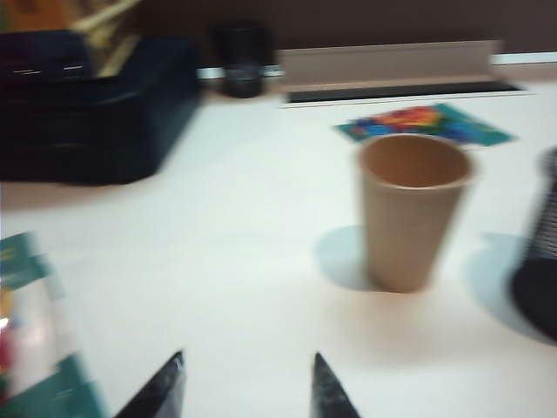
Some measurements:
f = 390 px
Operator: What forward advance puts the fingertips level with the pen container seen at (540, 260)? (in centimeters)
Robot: ~13.6 cm
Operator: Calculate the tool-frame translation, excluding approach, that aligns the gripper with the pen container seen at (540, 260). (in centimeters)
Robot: right by 16.5 cm, down by 6.6 cm
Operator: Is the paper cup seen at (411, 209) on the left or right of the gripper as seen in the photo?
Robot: right
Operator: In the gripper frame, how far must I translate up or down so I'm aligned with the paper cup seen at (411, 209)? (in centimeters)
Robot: down by 3.2 cm
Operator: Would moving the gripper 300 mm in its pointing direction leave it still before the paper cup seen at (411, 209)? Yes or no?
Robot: no
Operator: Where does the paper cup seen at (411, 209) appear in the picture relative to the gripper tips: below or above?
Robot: above
